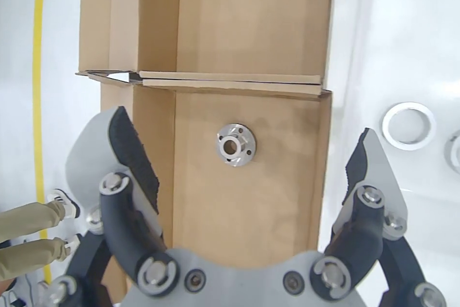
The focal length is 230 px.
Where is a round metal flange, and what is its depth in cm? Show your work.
Pixel: (235, 140)
Edge pixels: (236, 123), (236, 166)
Apparent span = 166 − 123 = 43 px
Real span ≈ 5.4 cm
Distance from the camera = focal length × real span / apparent span = 230 × 5.4 / 43 = 28.9 cm
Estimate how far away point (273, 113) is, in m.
0.286
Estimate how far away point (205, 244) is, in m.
0.332
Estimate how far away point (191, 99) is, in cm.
32.6
